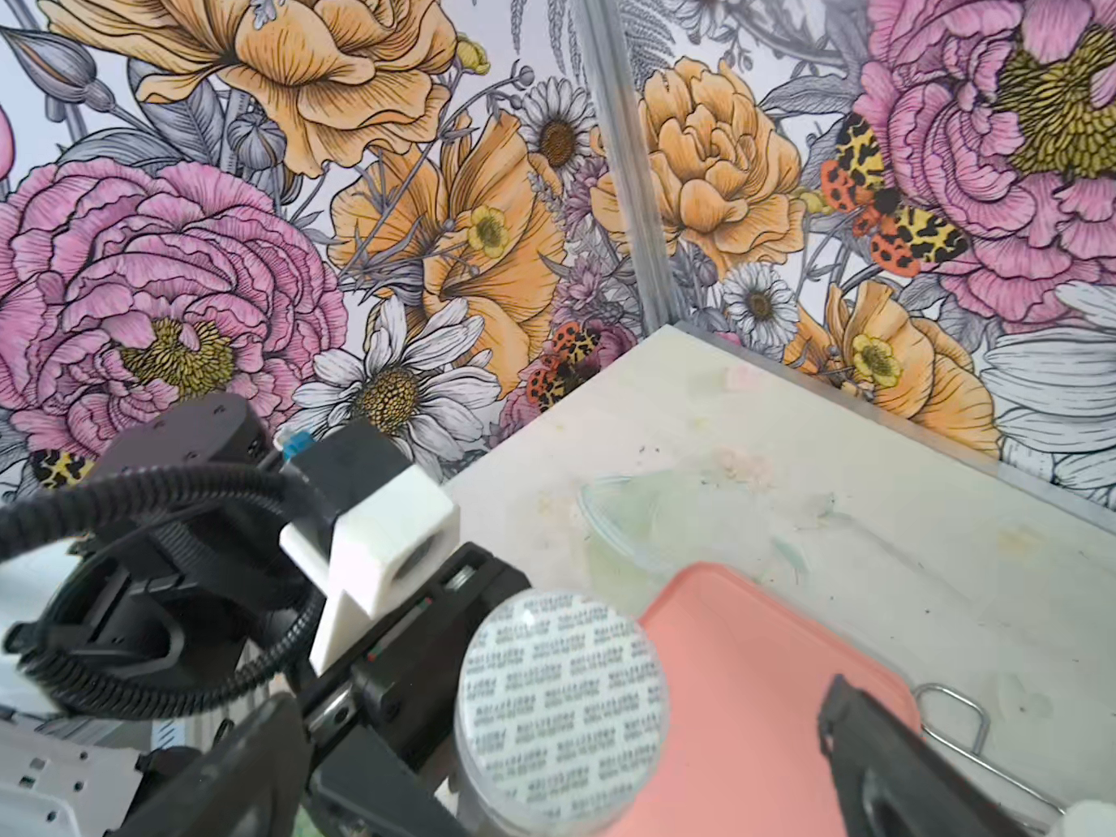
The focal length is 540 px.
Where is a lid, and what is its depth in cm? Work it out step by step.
Position in the image: (560, 703)
Edges: (454, 717), (668, 717)
Size in the image = 668 - 454 = 214 px
Real size ~ 5.1 cm
Distance from the camera = focal length * real size / size in the image = 540 * 5.1 / 214 = 12.9 cm
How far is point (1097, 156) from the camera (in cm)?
38.4
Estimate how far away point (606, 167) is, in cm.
77.4
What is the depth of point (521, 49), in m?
0.653
